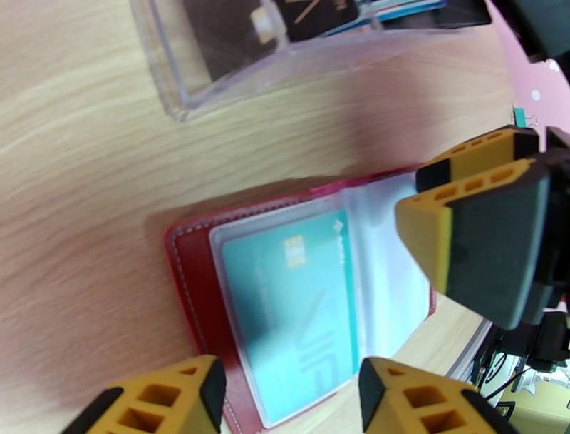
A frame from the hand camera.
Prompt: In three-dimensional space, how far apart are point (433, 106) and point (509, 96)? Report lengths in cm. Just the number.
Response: 34.1

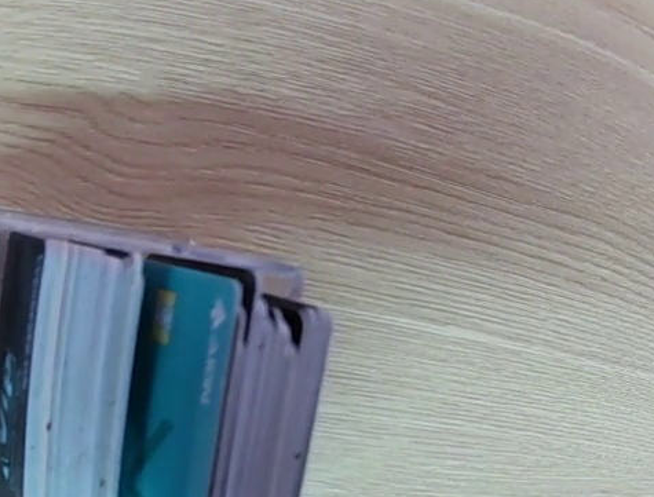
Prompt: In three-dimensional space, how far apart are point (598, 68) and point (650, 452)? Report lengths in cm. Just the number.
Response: 16.1

